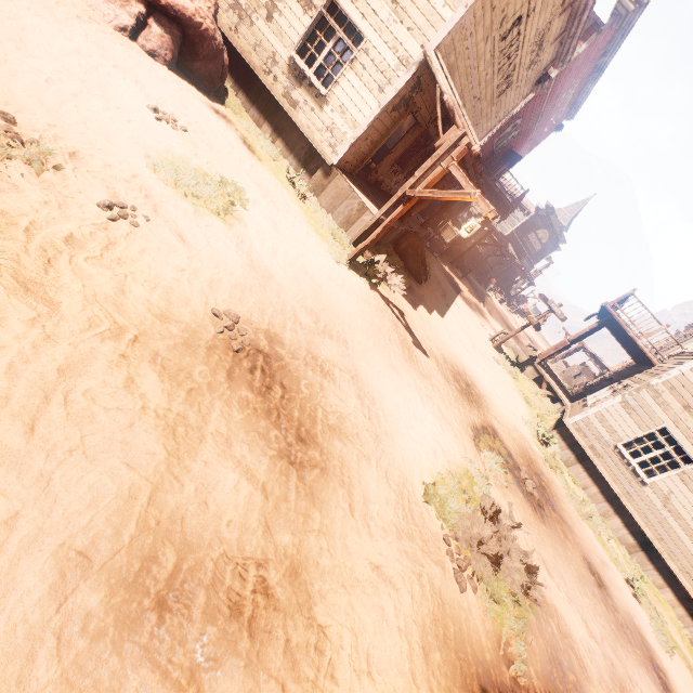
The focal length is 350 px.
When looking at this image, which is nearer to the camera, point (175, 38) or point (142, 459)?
point (142, 459)

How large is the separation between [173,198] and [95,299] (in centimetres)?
235

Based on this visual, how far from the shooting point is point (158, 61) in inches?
282

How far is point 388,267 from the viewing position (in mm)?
9578

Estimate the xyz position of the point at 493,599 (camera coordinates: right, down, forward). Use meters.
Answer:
(1.93, 3.32, 4.55)

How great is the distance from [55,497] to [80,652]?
81cm

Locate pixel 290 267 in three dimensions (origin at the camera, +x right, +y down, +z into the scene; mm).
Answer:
(-983, -1383, 6105)

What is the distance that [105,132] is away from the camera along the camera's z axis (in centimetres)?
452

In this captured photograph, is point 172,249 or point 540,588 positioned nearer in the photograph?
point 172,249

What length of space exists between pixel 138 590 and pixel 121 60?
317 inches

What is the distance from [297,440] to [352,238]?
6698 mm

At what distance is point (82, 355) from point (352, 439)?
9.90ft

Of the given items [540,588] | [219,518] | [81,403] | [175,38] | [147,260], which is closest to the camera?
[81,403]

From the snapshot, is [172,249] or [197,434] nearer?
[197,434]

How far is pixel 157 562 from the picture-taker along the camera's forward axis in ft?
7.28

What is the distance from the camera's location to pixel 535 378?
1719cm

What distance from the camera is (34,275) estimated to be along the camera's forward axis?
2748 mm

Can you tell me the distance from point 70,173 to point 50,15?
3.85 metres

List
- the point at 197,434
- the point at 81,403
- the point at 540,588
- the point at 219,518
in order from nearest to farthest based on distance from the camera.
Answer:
the point at 81,403 → the point at 219,518 → the point at 197,434 → the point at 540,588

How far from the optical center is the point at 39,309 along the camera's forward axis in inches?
104

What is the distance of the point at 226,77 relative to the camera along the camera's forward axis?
879 cm

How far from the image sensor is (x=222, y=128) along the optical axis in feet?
25.1

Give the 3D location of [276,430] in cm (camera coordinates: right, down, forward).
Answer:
(-73, 88, 363)
